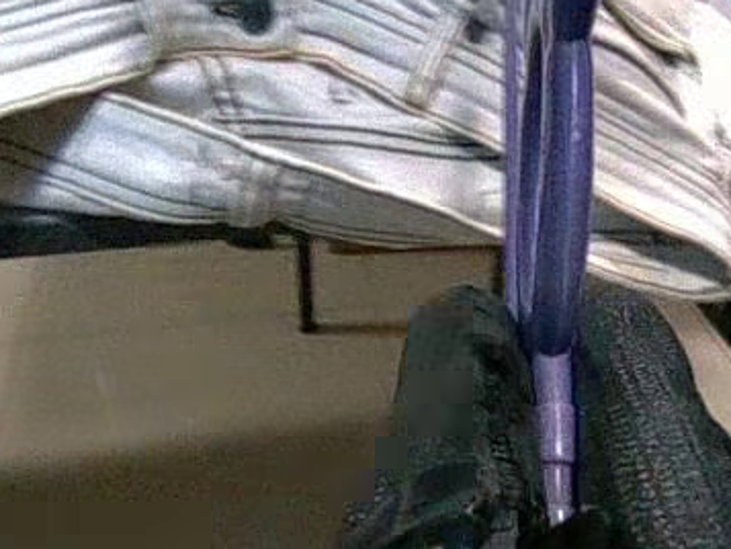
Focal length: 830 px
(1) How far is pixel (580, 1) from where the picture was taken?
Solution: 6.9 cm
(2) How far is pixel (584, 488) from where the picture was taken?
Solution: 6.6 cm
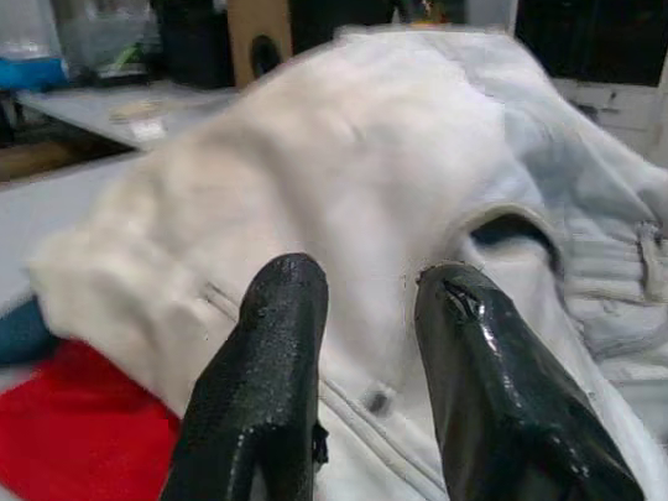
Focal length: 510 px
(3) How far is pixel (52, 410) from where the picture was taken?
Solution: 28.4 cm
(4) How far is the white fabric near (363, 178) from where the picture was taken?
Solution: 25.1 cm
